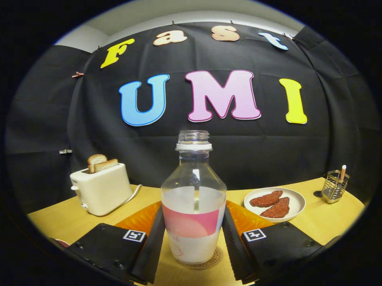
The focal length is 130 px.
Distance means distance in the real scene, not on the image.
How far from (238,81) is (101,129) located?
2.821ft

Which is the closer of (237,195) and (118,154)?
(237,195)

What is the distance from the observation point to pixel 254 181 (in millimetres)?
562

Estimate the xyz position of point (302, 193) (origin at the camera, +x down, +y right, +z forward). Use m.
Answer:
(0.213, 0.410, 0.312)

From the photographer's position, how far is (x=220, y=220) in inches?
3.82

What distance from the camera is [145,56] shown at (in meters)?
0.62

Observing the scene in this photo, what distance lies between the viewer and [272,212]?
247 millimetres

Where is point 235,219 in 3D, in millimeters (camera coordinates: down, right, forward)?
(78, 39, 93)

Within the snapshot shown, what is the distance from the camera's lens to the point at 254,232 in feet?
0.20

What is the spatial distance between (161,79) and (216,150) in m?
0.51

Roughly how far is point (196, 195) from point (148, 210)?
0.198 feet

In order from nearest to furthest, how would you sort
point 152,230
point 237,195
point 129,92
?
point 152,230 → point 237,195 → point 129,92

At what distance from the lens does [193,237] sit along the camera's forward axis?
8.7 cm

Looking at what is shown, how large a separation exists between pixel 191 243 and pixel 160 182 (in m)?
0.59

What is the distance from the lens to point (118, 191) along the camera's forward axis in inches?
14.88

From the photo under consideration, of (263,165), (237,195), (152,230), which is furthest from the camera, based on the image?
(263,165)

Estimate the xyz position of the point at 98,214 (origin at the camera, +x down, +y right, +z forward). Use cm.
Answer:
(25.4, -30.2, 27.4)

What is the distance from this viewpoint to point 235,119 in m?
0.56

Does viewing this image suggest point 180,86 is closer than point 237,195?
No

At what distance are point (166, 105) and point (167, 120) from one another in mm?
85

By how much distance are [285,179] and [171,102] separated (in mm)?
747

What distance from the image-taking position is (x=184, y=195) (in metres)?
0.09
